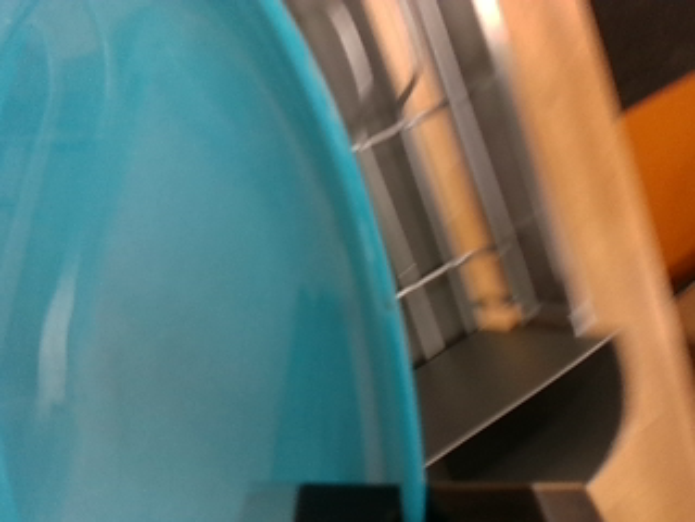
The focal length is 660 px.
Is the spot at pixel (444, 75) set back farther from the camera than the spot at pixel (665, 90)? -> No
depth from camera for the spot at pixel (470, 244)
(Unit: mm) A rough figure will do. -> 394 mm
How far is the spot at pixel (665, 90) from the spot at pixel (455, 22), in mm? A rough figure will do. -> 1322 mm
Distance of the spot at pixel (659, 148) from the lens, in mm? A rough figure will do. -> 1473 mm
